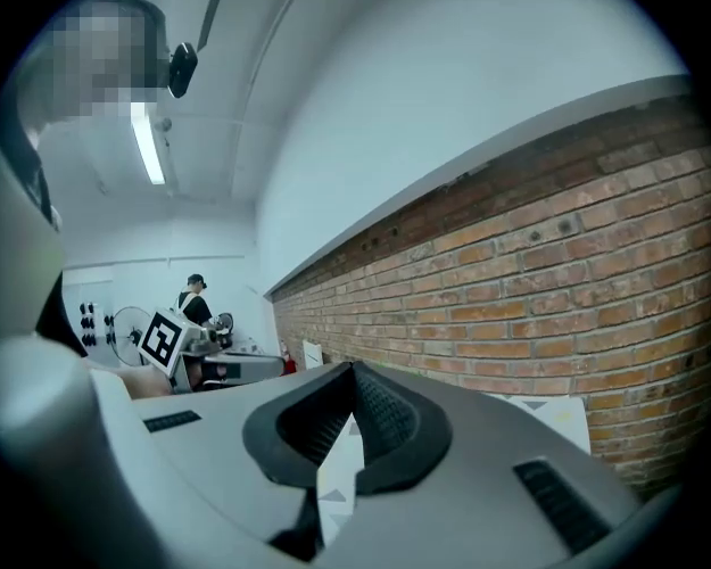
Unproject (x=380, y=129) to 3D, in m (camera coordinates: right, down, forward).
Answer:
(0.090, -0.555, 0.485)

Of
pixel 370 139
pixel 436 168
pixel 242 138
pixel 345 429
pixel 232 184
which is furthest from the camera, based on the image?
pixel 232 184

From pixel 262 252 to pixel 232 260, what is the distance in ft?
2.221

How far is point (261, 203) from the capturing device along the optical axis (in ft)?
7.384

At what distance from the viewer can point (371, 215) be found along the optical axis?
0.607 metres

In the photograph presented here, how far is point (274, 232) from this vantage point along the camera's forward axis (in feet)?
5.335

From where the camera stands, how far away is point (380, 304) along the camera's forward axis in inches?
30.51

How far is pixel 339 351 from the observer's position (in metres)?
1.088

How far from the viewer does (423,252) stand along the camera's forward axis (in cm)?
58.6

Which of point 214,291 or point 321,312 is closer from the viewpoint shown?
point 321,312

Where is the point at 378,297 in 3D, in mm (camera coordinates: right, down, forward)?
(104, 60, 782)

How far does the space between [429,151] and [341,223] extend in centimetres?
43.5

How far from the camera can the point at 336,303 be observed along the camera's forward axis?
1071 mm

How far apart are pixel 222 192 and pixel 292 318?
2547 mm

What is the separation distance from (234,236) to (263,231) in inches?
33.40

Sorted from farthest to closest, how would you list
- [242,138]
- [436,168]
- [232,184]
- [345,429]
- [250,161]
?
[232,184]
[250,161]
[242,138]
[345,429]
[436,168]

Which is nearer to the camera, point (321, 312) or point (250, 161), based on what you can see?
point (321, 312)

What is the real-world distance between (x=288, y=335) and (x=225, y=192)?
262.6 cm

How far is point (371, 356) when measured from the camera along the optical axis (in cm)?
84.6

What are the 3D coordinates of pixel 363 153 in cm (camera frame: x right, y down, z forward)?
(3.1, -50.7, 56.6)

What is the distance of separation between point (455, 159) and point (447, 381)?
2.285 feet

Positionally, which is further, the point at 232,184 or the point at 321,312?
the point at 232,184

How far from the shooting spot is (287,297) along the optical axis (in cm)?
190.5
